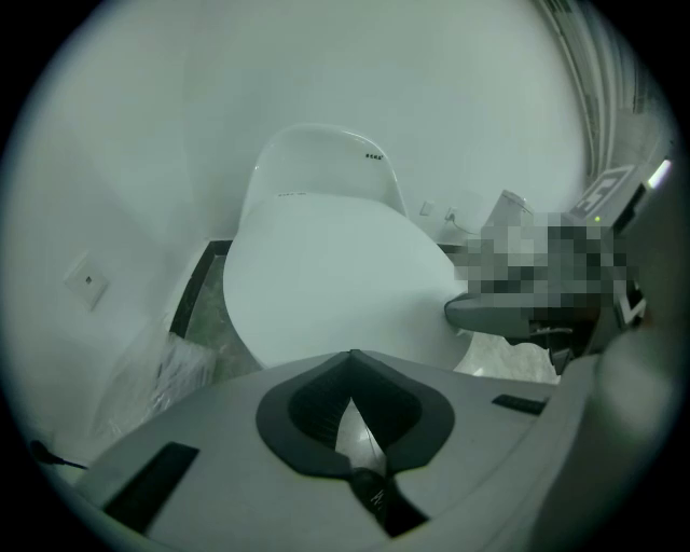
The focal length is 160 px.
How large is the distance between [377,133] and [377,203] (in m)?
0.442

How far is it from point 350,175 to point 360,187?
4.1 cm

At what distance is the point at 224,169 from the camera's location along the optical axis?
50.0 centimetres

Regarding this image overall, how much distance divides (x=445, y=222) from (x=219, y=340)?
1364mm

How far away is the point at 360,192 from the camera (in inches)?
16.04

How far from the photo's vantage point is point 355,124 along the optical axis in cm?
50.6

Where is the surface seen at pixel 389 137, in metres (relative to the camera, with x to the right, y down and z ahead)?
(0.194, -0.597, 0.563)

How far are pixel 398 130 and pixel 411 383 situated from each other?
85.5 centimetres

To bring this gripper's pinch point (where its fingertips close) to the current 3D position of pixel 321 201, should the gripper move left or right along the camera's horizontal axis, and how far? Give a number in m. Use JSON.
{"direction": "left", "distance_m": 0.058}

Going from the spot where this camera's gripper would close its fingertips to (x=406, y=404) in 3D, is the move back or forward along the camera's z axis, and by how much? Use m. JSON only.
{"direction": "back", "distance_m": 0.053}

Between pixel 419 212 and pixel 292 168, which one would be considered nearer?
pixel 292 168

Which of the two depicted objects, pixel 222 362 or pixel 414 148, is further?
pixel 414 148

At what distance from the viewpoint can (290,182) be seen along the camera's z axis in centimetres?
34.2

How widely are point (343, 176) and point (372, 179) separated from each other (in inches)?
3.21

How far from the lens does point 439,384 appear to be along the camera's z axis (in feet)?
0.192

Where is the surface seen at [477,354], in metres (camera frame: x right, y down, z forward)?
(0.616, 0.368, 0.590)

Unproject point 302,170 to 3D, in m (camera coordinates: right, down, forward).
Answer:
(-0.101, -0.251, 0.343)

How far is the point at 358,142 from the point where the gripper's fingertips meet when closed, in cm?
46.9

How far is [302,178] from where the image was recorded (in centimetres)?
35.0

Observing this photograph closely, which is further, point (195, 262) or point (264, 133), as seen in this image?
point (195, 262)

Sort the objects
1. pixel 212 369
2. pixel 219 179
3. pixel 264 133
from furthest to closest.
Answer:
pixel 219 179
pixel 264 133
pixel 212 369

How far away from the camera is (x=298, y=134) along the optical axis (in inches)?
11.90

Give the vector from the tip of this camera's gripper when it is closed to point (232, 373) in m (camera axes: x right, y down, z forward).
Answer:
(-0.365, 0.259, 0.299)

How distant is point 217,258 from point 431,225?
1.287 meters

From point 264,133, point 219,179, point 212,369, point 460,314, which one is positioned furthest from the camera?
point 219,179

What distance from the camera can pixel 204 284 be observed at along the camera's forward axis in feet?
1.984

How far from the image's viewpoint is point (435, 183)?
75.8cm
